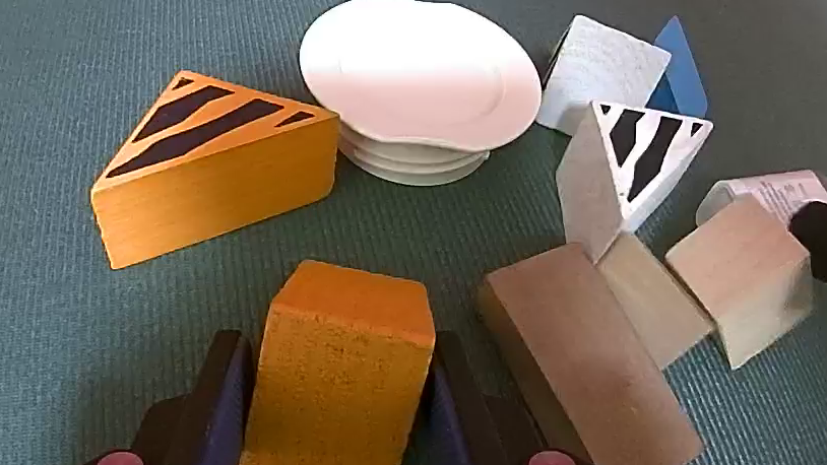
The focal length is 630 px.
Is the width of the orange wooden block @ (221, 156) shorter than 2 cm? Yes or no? no
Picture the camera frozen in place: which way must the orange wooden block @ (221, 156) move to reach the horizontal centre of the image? right
